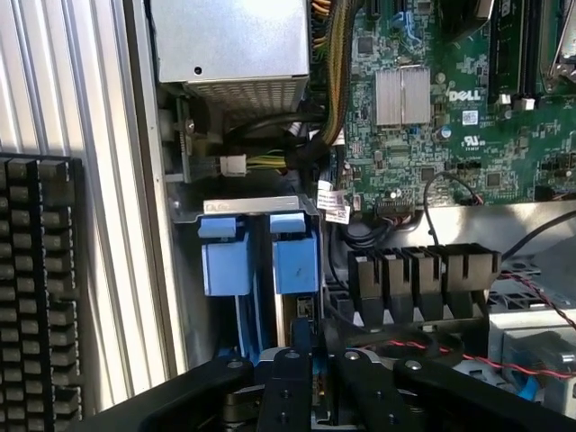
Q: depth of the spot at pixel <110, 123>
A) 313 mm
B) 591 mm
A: A
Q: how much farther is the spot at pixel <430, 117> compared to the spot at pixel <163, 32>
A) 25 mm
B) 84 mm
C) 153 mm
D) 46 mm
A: C
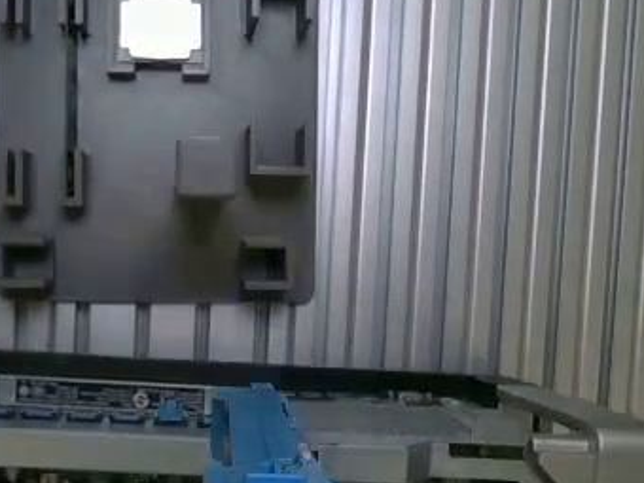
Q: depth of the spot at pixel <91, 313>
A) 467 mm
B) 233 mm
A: A
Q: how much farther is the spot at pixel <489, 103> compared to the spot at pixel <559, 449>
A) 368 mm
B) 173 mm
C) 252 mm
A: B
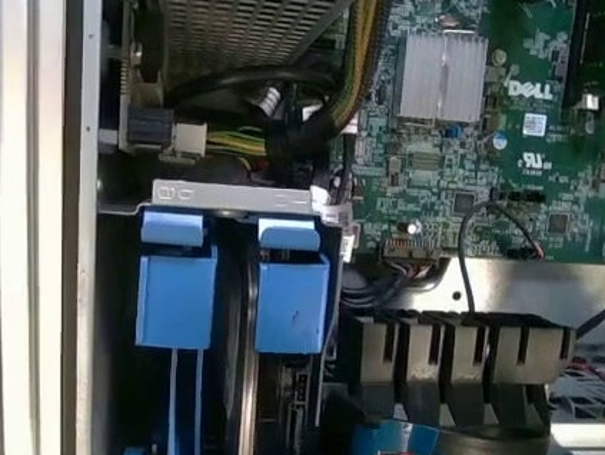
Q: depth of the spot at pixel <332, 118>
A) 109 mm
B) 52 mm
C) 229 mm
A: C
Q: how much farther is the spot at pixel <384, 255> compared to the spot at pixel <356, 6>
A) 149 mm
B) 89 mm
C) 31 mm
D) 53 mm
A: B
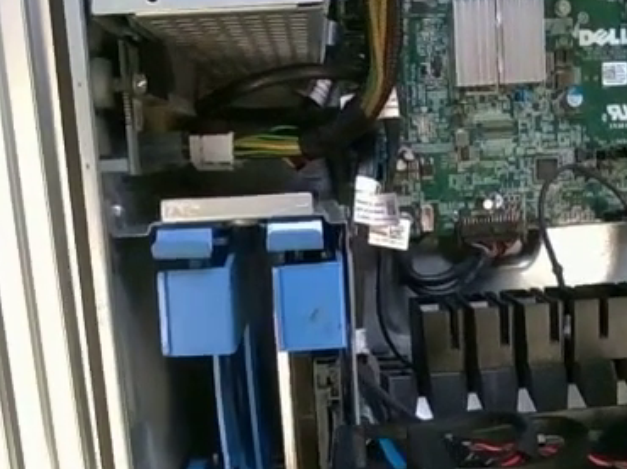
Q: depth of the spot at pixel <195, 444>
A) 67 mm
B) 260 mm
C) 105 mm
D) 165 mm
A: B
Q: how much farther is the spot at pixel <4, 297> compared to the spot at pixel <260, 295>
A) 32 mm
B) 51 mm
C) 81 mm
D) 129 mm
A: D
